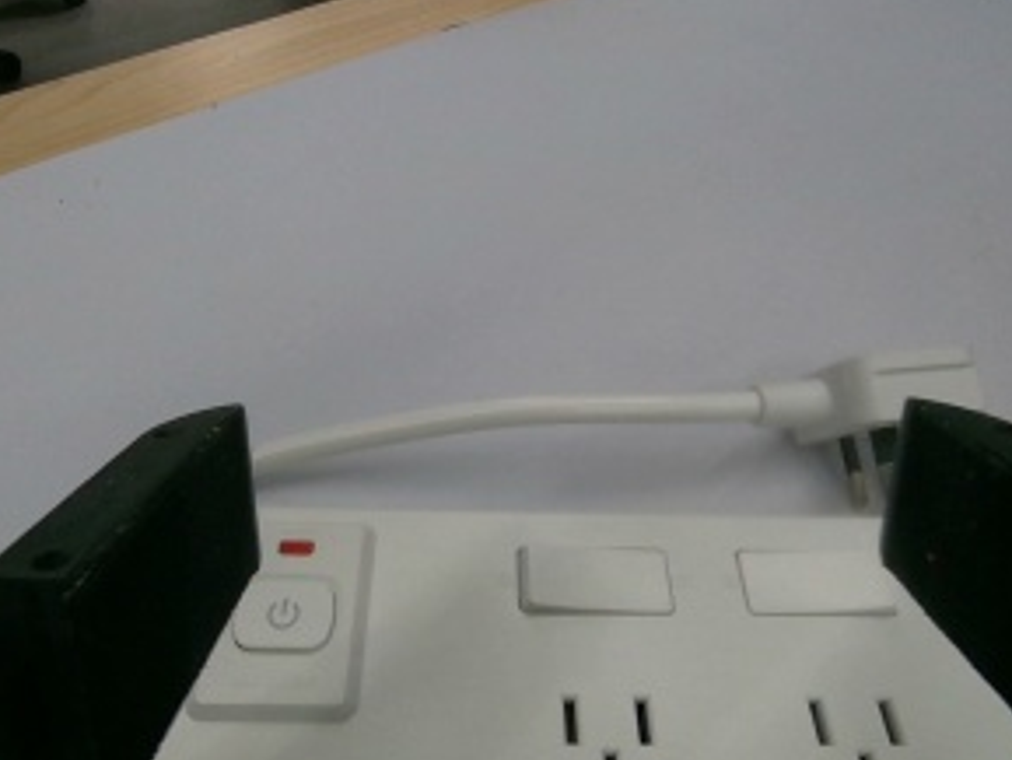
In a mirrored copy of this image, which would be further right, the power strip at (555, 705) or the power button at (288, 611)?
the power button
To approach the power strip at (555, 705) from the side facing the power button at (288, 611), do I come in from the left or right, in the camera view?
left
